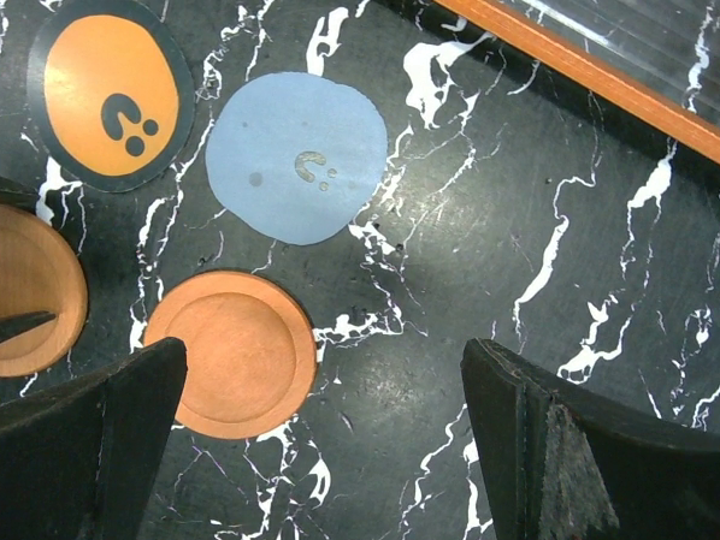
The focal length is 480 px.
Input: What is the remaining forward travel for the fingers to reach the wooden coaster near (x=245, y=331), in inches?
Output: 2.3 inches.
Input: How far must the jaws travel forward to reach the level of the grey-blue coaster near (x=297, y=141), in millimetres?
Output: 124 millimetres.
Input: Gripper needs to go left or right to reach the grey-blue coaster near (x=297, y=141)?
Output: Left.
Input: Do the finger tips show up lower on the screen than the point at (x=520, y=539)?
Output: No.
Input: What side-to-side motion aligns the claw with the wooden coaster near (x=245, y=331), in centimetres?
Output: 4.4 centimetres left.
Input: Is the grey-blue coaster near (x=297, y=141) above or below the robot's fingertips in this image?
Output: Above.
